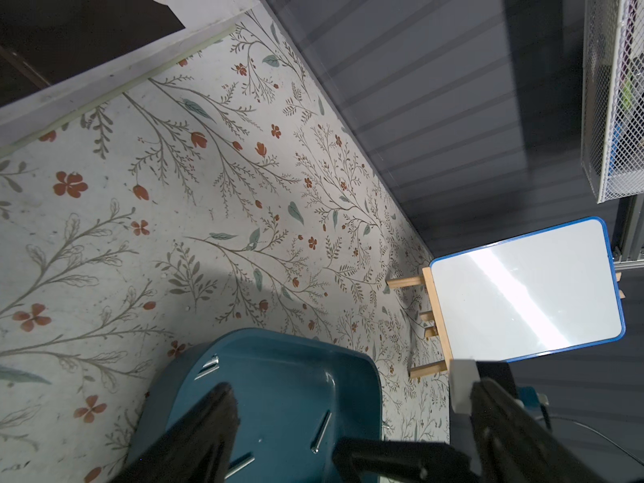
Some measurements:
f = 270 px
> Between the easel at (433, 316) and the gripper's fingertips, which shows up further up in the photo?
The easel at (433, 316).
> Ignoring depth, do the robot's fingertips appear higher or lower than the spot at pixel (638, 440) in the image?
Higher.
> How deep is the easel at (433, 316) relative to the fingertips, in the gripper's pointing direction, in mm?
314 millimetres.
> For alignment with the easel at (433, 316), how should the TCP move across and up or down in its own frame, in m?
Right 0.149 metres; down 0.243 metres.
